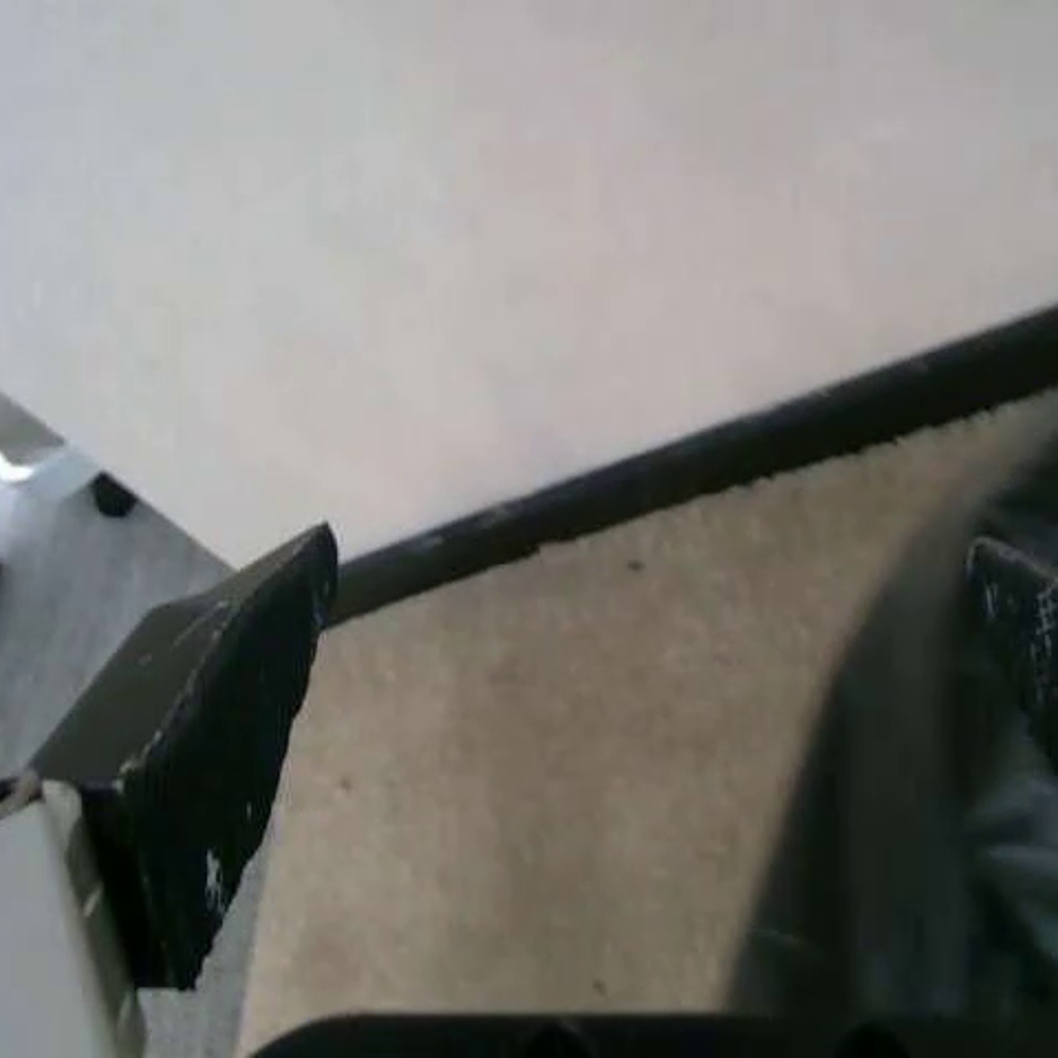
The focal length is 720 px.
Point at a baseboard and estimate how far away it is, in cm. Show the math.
Pixel: (1032, 353)
Edges: (796, 397), (818, 459)
Span in the image = sqrt((818 - 796)^2 + (459 - 397)^2) = 66 px
True span ≈ 4.2 cm
Depth = focal length * true span / span in the image = 720 * 4.2 / 66 = 45.8 cm
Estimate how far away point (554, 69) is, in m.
0.32
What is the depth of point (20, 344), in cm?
44.3
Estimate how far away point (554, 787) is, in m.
0.50
